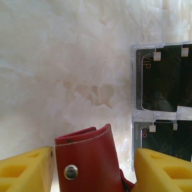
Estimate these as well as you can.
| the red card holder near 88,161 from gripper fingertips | 0.005 m |
